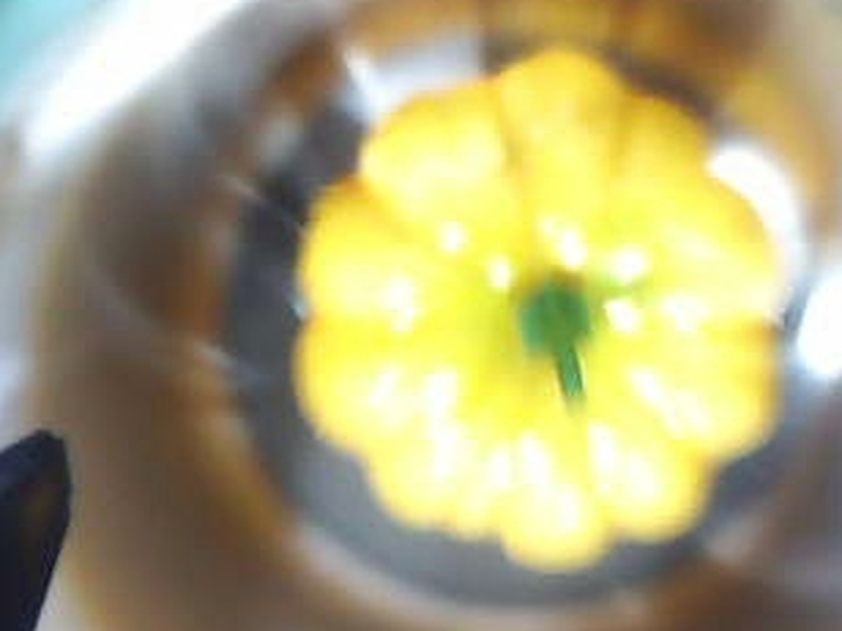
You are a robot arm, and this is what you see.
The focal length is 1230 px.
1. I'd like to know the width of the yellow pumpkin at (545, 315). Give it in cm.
7.9
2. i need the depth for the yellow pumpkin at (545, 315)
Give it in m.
0.189
